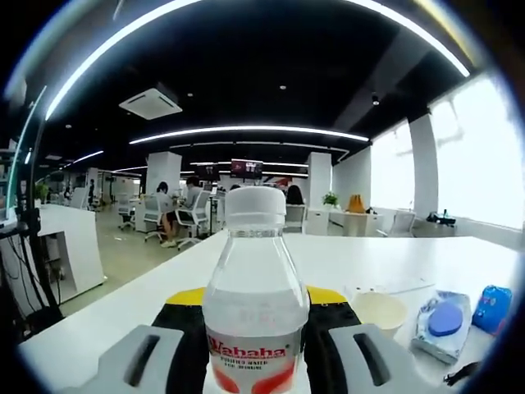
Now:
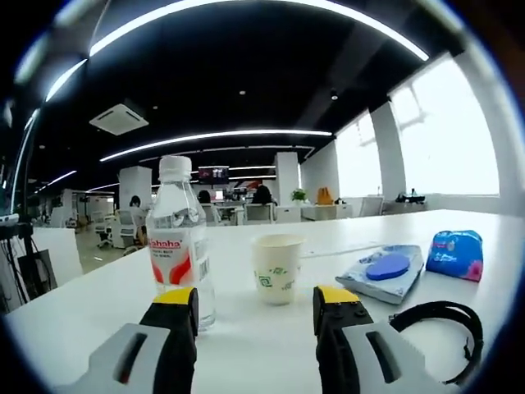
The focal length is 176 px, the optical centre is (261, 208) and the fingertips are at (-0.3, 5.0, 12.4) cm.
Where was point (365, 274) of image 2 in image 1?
[428, 328]
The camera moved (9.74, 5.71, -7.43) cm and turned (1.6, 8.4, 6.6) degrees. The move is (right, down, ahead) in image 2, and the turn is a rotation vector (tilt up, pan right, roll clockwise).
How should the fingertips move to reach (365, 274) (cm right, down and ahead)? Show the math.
In image 1: (428, 328)
Lens distortion: too large to triangulate
Estimated depth ≈ 21.6 cm
Right of the camera ≈ 15.6 cm
Down from the camera ≈ 10.0 cm
Offset = (right, down, depth) − fingertips = (15.6, 10.0, 21.6) − (-0.3, 5.0, 12.4) = (15.9, 5.0, 9.2) cm
If I closed now, would that point be between the fingertips? no
